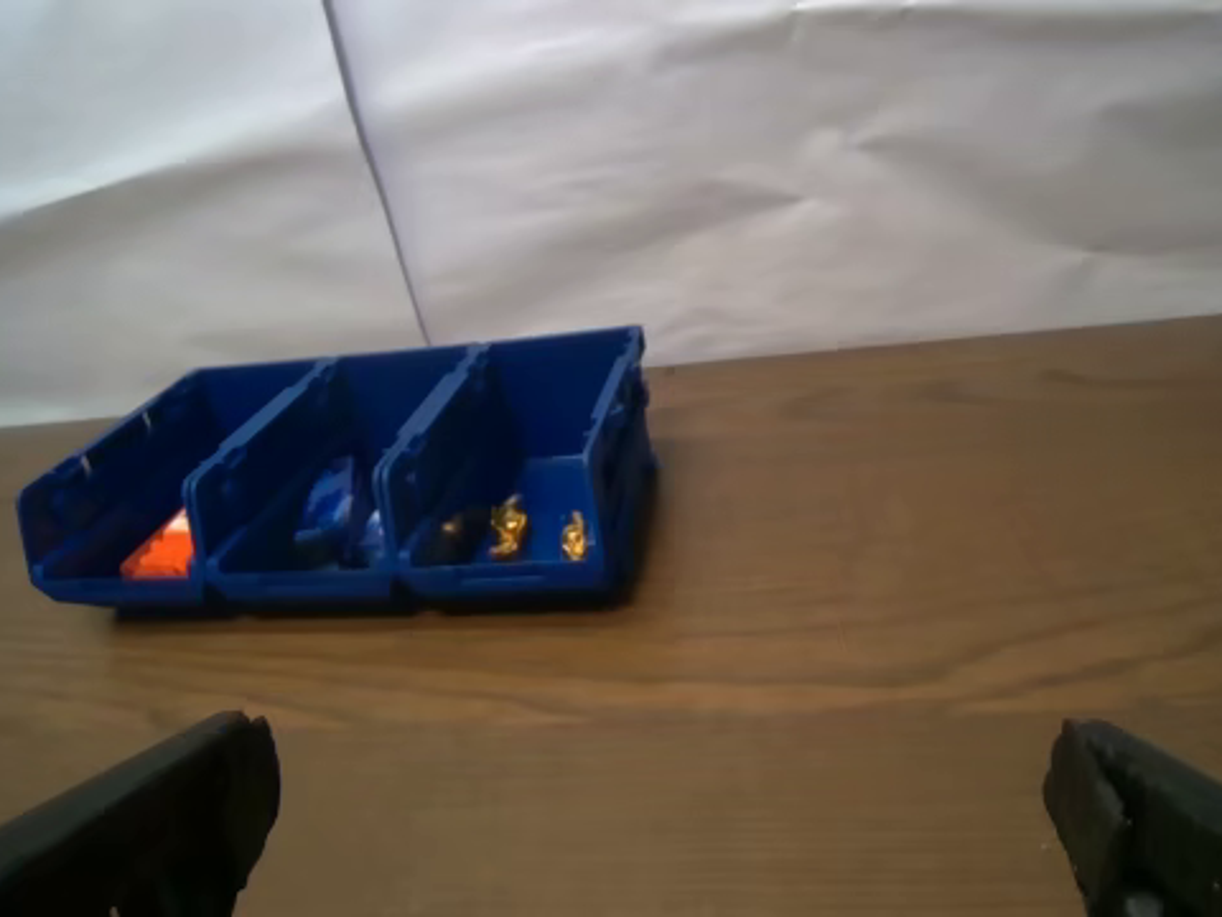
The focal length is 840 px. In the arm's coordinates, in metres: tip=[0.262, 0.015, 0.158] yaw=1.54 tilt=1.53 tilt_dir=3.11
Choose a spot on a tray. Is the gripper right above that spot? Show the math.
Tray: at (344, 587)
Spot straight below the gripper: below the image
Error right in the image ~ -0.181 m
Error up in the image ~ 0.237 m
Image right, in the arm's axes = (cos(yaw), sin(yaw)) = (cos(1.54), sin(1.54)) = (0.031, 1.000)
Image up, in the arm's axes = (-sin(yaw), cos(yaw)) = (-1.000, 0.031)
Move = error right * image right + error up * image up = -0.181 * (0.031, 1.000) + 0.237 * (-1.000, 0.031) = (-0.243, -0.174) m
Target = tip + move = (0.262, 0.015) + (-0.243, -0.174) = (0.019, -0.159) m
Distance to move = sqrt((-0.243)**2 + (-0.174)**2) = 0.299 m
Lined up (within 0.02 m)? 0.299 >= 0.02, so no
